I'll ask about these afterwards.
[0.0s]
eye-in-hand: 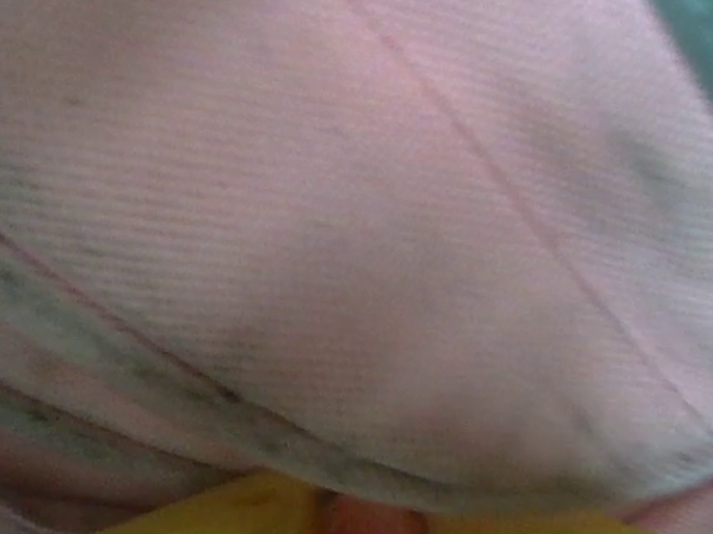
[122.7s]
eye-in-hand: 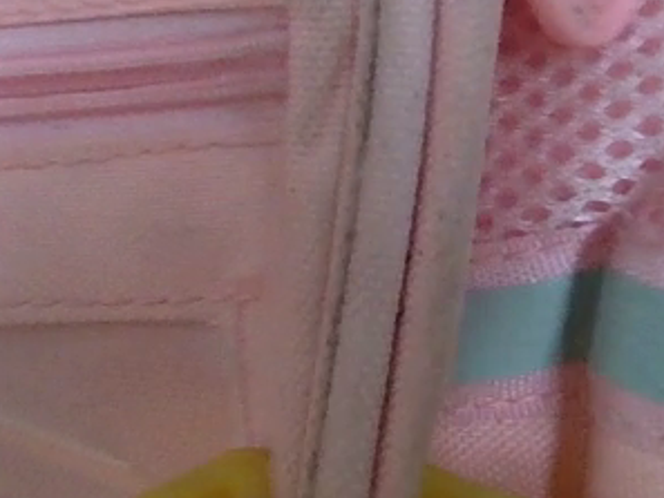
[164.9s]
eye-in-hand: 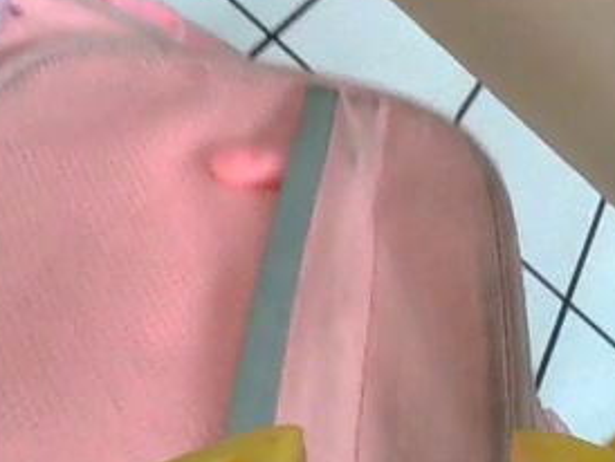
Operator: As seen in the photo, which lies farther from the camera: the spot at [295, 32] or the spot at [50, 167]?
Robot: The spot at [295, 32]
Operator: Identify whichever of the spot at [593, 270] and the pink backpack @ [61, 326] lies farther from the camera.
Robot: The spot at [593, 270]
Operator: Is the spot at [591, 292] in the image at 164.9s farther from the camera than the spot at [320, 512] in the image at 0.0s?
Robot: Yes
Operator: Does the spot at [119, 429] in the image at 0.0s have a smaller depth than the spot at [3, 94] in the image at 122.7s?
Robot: Yes
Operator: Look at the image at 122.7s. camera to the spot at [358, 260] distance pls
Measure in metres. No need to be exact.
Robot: About 0.08 metres
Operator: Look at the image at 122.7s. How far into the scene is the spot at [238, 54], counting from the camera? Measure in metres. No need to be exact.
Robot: About 0.11 metres
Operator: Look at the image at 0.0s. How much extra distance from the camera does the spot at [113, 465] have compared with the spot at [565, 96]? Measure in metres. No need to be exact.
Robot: About 0.02 metres
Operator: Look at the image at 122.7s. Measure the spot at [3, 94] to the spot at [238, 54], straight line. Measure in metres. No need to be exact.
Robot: About 0.03 metres
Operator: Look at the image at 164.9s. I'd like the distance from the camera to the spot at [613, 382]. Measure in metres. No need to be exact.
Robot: About 0.44 metres
